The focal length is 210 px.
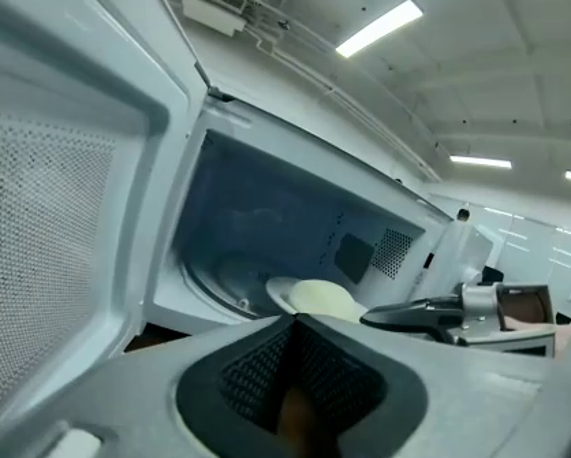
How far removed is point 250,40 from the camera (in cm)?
256.3

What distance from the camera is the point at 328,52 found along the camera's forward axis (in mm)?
2512

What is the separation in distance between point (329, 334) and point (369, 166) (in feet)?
0.558

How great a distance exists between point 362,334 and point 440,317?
125 mm

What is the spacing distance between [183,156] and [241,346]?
6.07 inches

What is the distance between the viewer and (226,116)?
159 millimetres

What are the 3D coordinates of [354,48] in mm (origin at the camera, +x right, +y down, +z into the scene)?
(811, -2180, 1897)

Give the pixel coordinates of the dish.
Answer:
(316,297)

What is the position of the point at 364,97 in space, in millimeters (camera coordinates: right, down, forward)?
(1378, -2327, 3101)

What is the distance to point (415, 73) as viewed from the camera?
8.389 feet

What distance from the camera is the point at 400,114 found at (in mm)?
3357

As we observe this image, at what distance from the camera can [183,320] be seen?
0.199 m

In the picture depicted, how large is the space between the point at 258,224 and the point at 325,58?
360.6cm

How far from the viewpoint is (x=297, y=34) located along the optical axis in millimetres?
2303

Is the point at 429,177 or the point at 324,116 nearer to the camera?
the point at 324,116

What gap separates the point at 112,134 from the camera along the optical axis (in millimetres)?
83

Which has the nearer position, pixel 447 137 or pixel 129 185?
pixel 129 185

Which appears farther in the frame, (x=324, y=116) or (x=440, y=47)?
(x=324, y=116)
